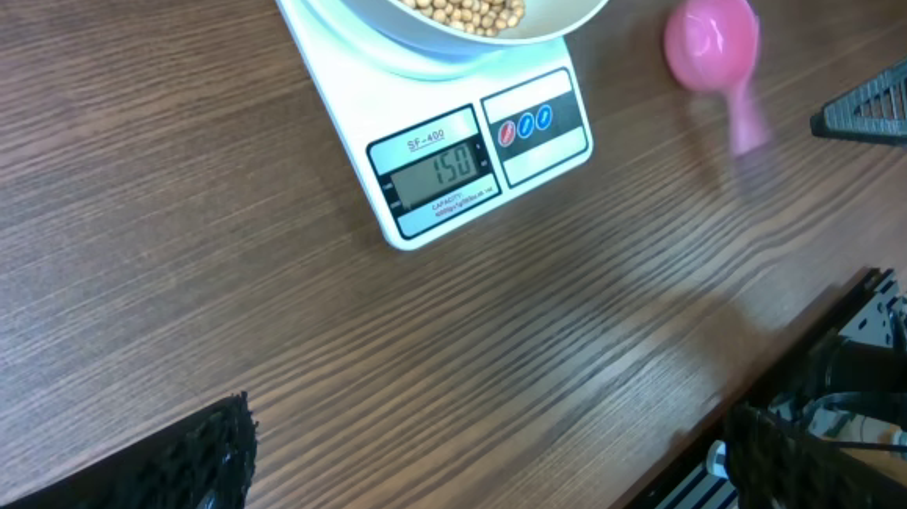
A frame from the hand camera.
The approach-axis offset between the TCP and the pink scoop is 334 millimetres.
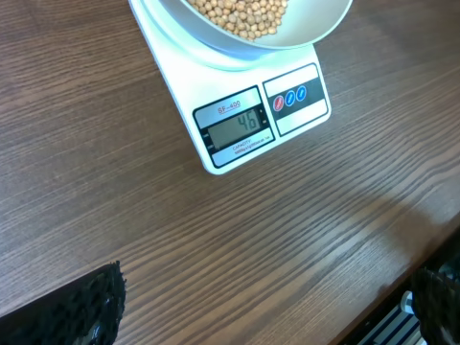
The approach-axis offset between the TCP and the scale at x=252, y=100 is 214 millimetres.
